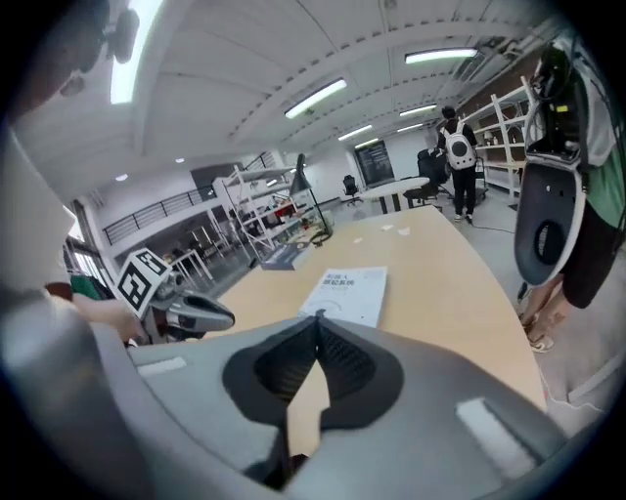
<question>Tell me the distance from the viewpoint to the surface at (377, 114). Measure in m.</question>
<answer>3.72 m</answer>
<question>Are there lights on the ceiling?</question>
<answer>Yes, there are several long lights on the ceiling.</answer>
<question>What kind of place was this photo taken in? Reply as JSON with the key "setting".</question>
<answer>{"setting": "a large indoor workspace"}</answer>
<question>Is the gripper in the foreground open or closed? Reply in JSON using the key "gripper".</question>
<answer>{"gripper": "open"}</answer>
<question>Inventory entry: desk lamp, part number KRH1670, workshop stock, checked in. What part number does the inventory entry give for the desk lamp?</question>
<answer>KRH1670</answer>
